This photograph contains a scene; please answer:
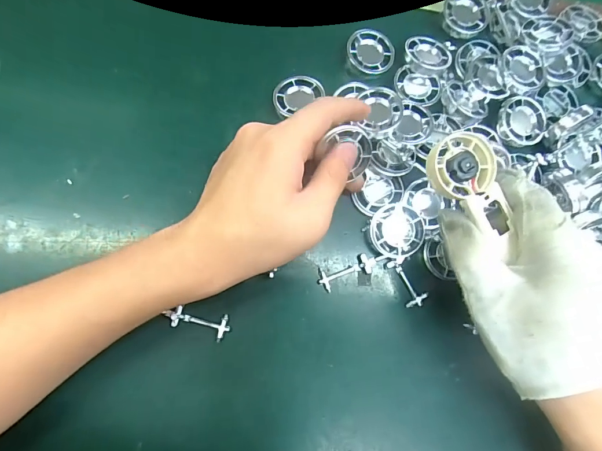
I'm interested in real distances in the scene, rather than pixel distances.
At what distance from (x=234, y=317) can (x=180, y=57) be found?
206 millimetres

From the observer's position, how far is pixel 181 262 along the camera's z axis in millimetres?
210

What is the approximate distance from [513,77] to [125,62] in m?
0.302

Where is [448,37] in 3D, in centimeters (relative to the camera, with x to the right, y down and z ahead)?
(12.3, -15.7, 31.2)

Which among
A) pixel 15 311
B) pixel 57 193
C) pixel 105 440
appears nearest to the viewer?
pixel 15 311

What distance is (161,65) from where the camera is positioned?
0.966 feet

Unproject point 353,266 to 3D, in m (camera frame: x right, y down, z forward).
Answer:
(0.038, 0.030, 0.275)

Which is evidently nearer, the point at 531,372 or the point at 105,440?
the point at 531,372

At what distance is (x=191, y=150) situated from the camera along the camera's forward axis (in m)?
0.280

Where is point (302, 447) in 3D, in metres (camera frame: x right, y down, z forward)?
(0.001, 0.152, 0.256)

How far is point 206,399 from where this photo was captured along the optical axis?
25.7 cm

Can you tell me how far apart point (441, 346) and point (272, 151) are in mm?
189

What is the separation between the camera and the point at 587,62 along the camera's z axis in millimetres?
316

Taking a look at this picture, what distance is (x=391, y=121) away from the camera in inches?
10.77

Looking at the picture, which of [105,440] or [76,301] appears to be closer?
[76,301]

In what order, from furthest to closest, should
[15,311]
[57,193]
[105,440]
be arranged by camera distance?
[57,193]
[105,440]
[15,311]

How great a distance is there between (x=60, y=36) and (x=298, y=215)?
0.249 metres

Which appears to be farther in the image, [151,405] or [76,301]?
[151,405]

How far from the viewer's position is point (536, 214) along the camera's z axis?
204mm

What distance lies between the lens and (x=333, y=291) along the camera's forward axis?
0.889 feet

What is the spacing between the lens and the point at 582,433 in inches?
7.81

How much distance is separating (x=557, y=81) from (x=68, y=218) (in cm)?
38.9

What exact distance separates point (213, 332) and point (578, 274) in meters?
0.221
